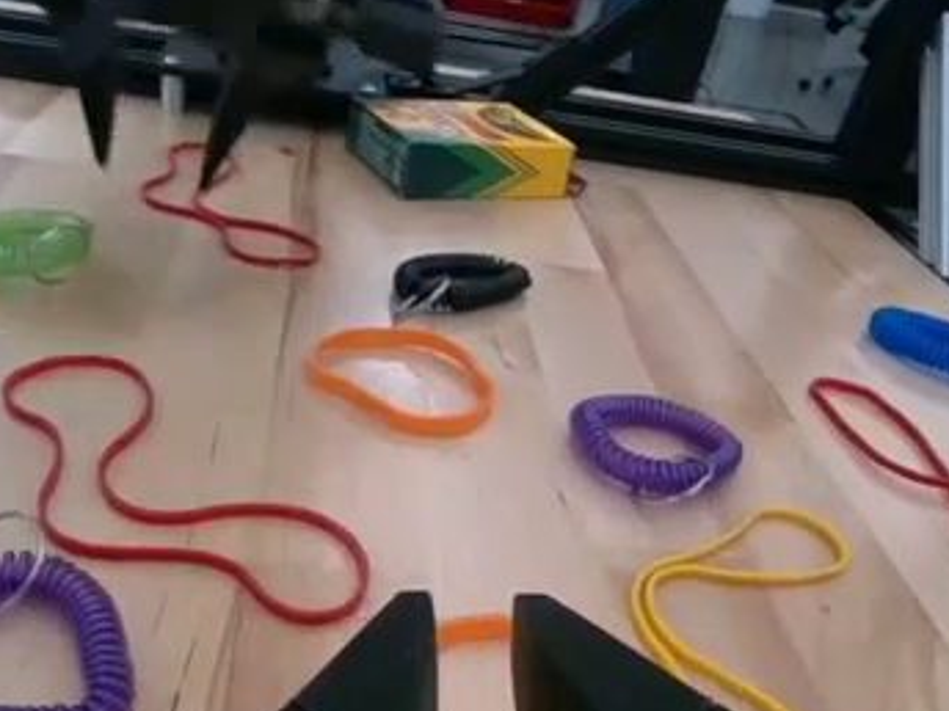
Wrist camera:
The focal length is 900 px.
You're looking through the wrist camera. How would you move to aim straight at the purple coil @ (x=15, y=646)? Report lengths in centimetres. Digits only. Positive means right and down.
-9.1, 4.1
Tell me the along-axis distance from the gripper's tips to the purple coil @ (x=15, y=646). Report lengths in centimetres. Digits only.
6.9
